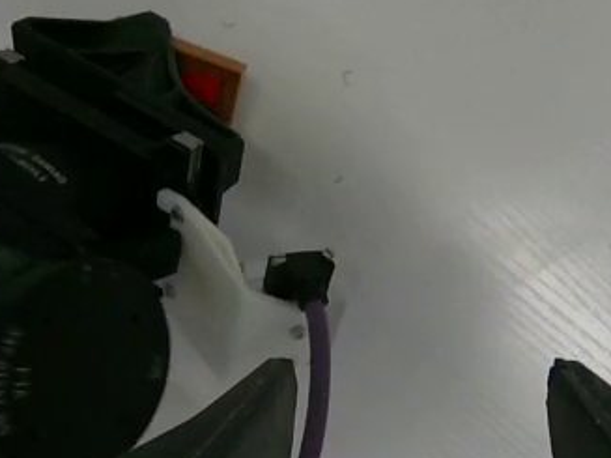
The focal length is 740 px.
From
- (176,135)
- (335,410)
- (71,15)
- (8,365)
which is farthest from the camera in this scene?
(71,15)

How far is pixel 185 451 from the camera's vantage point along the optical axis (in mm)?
98

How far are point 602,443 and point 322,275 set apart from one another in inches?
7.16

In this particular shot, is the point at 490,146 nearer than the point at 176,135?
No

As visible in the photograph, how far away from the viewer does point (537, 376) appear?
372 millimetres

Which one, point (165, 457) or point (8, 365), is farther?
point (8, 365)

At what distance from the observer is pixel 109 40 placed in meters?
0.33

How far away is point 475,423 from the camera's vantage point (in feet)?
1.24

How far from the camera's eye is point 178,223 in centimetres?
27.6

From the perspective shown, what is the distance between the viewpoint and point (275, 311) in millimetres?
266

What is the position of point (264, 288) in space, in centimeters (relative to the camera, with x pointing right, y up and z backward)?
(-1.4, -2.2, -27.2)

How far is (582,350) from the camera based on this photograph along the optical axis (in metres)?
0.37

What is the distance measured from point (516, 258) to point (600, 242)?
0.148 feet

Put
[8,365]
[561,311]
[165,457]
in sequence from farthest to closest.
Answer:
1. [561,311]
2. [8,365]
3. [165,457]

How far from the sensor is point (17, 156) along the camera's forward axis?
266 mm

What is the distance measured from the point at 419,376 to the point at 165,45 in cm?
20.4

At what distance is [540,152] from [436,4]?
0.318 feet

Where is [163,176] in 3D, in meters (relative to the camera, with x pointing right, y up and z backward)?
(-0.048, 0.018, -0.268)

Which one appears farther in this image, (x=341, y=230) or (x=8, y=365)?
(x=341, y=230)

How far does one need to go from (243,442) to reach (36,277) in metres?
0.09

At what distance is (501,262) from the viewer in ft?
1.24

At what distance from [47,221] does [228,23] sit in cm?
20.7

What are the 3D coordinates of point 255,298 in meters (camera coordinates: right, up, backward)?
(-0.017, -0.024, -0.262)
